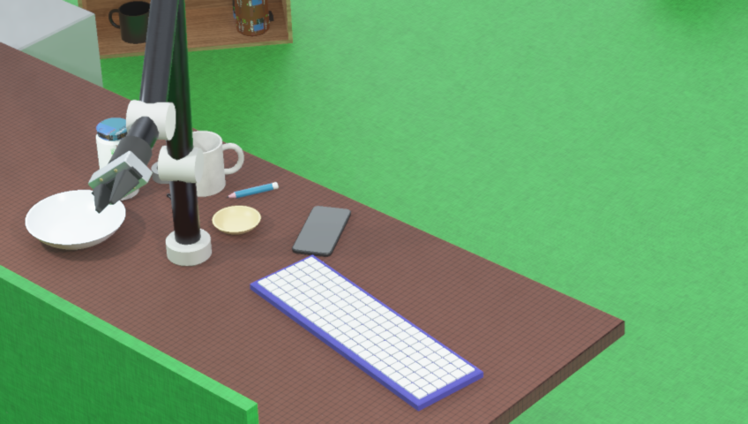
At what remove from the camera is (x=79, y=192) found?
378.1 cm

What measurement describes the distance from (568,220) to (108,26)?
153.8cm

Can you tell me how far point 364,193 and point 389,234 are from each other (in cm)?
140.3

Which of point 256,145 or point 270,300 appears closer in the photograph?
point 270,300

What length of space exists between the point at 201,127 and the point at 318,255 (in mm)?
1794

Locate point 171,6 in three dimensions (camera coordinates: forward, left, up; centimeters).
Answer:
(337.3, 31.5, 31.9)

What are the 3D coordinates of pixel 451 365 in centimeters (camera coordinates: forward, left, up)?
(335.2, -11.9, -23.6)

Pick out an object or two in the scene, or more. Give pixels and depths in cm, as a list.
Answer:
- keyboard [367,332]: 343.2 cm

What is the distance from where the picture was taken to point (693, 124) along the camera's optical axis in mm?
5323

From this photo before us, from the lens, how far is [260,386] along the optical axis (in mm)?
3350

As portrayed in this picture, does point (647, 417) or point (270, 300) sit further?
point (647, 417)

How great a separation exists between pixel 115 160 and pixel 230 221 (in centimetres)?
55.7

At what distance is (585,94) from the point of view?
5.47 meters

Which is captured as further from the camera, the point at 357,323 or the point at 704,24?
the point at 704,24

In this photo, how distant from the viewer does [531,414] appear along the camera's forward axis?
4.37 meters

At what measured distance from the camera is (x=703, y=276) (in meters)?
4.77

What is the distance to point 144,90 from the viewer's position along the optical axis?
10.910 feet

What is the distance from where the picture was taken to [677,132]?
5.29 m
